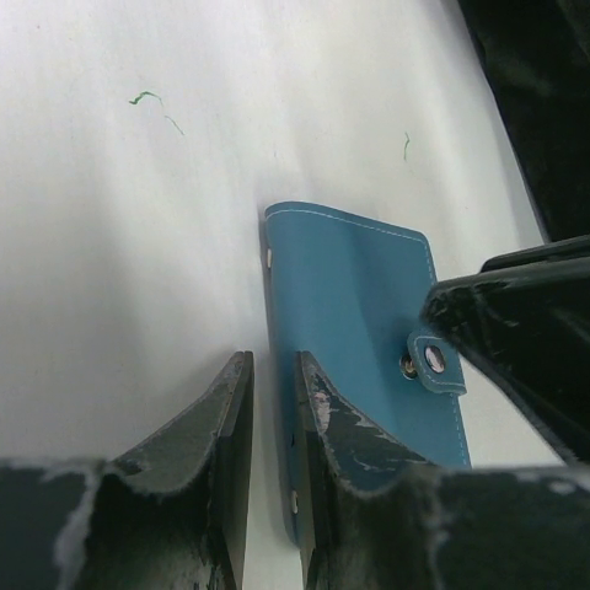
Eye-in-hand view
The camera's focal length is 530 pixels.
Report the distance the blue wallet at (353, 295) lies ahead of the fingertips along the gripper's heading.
2.9 cm.
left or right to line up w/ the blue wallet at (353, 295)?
Right, no doubt.
